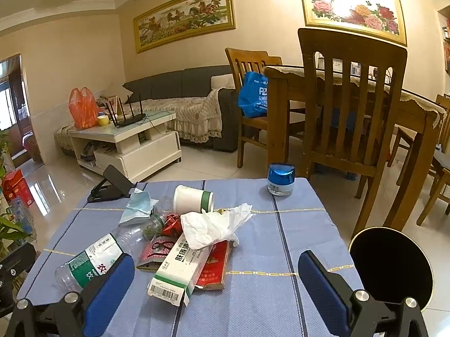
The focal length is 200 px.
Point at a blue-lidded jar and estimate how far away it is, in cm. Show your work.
Position in the image: (281, 178)
Endpoints: (280, 163), (280, 196)
Apparent size = 196 - 163 = 33 px
Actual size: about 7.7 cm
Depth = focal length * actual size / apparent size = 200 * 7.7 / 33 = 46.7 cm
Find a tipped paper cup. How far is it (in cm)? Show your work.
Position in the image: (192, 198)
Endpoints: (172, 200), (213, 200)
Apparent size = 213 - 172 = 41 px
Actual size: about 7.8 cm
Depth = focal length * actual size / apparent size = 200 * 7.8 / 41 = 38.0 cm
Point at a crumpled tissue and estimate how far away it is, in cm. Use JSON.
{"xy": [213, 226], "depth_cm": 29.6}
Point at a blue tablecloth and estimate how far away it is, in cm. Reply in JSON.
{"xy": [263, 248], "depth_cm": 34.3}
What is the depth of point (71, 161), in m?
2.264
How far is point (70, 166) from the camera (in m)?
2.139
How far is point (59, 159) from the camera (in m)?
2.496
